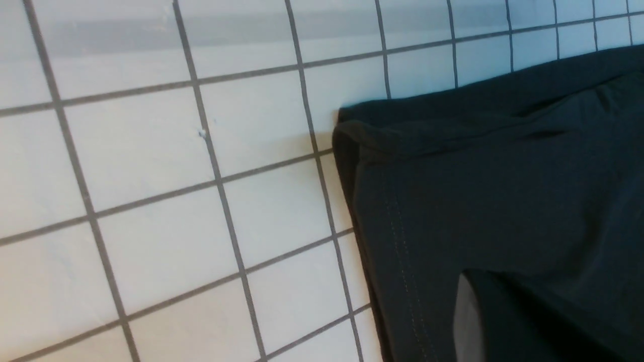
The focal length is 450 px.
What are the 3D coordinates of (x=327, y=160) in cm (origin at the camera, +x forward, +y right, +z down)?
(20.7, 0.2, -1.2)

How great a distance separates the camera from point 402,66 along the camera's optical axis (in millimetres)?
227

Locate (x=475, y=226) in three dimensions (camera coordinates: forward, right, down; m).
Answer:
(0.260, 0.086, 0.023)

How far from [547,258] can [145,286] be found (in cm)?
24.5

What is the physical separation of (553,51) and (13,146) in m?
0.292

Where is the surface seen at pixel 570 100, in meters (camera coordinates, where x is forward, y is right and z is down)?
(0.290, 0.156, -0.055)

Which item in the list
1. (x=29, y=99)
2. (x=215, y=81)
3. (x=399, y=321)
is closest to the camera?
(x=29, y=99)

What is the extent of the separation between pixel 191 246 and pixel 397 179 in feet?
0.353

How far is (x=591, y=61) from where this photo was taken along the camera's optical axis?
0.308m

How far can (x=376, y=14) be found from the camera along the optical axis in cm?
21.8

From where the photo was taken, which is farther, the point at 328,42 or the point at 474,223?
the point at 474,223

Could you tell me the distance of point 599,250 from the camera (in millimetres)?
319

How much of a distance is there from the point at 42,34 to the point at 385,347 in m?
0.196

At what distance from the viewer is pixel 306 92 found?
0.200 metres

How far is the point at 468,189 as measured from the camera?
255mm

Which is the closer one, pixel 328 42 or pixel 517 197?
pixel 328 42

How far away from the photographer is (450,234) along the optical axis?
25.0 cm

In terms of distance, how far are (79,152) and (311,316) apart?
4.56 inches

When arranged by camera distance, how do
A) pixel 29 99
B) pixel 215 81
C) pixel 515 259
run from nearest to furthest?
pixel 29 99 < pixel 215 81 < pixel 515 259

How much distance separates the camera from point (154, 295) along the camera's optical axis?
171 millimetres

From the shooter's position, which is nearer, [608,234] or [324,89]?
[324,89]

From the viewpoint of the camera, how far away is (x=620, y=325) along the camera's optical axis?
0.340 meters

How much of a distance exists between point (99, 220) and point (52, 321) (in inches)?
1.43
